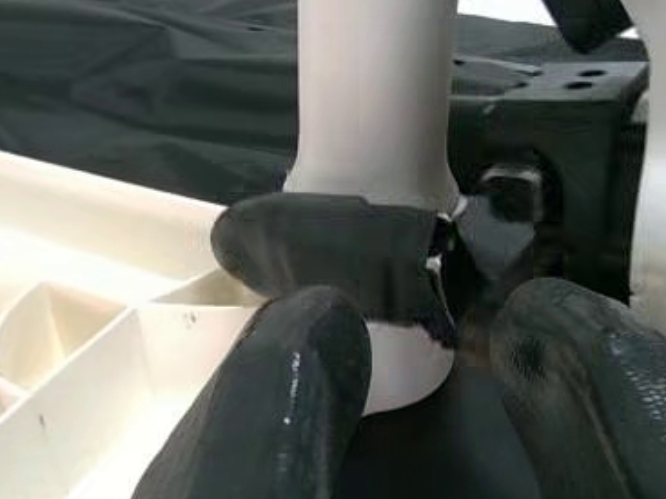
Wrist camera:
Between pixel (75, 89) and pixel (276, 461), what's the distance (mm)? Approximately 354mm.
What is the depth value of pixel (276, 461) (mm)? Approximately 61mm.
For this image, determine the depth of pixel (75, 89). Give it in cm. Approximately 38cm.
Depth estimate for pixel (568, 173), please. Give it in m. Approximately 0.14m.
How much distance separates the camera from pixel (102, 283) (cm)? Approximately 21cm.
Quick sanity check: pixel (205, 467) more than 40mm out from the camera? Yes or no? Yes.
